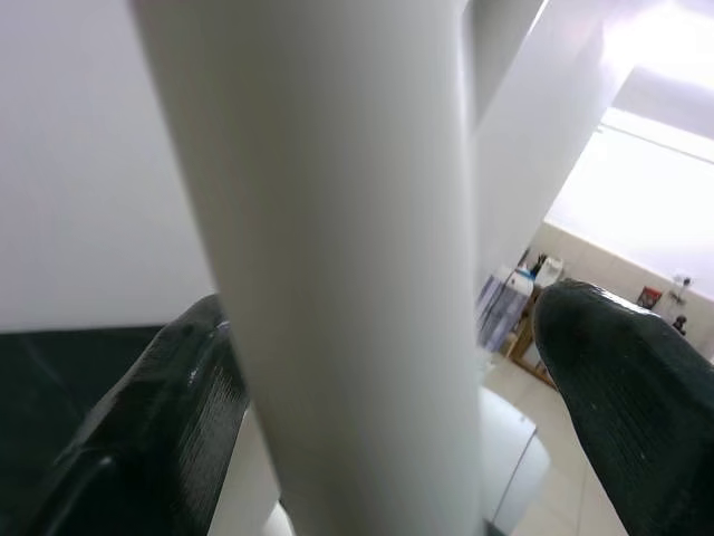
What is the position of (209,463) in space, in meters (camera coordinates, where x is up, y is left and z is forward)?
(-0.033, 0.025, 0.075)

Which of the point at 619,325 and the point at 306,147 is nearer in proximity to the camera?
the point at 306,147

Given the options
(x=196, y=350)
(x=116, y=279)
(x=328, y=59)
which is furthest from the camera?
(x=116, y=279)

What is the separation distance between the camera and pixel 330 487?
69 mm

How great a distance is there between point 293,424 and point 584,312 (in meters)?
0.055

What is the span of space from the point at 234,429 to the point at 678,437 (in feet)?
0.219

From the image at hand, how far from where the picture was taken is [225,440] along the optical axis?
0.076 meters

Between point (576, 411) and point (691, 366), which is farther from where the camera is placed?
point (576, 411)

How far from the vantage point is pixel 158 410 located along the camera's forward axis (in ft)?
0.206

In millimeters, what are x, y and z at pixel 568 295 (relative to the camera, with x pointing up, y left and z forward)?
(-6, -41, 91)

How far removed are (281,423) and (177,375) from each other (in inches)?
0.63

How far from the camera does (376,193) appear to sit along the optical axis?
5.4 cm

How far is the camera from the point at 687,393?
6.1cm

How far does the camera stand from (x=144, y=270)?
1.784ft

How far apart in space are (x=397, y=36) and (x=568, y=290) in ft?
0.214

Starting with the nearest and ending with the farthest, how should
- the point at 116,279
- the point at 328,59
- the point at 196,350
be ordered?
1. the point at 328,59
2. the point at 196,350
3. the point at 116,279

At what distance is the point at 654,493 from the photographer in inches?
2.61

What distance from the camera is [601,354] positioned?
7.7cm

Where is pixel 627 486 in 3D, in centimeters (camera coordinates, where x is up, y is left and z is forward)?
(-3.4, -4.1, 7.2)

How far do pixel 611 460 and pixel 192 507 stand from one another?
0.220 feet

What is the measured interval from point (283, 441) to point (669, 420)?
0.053 m

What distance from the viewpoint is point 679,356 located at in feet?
0.213

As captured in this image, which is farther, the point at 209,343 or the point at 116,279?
the point at 116,279
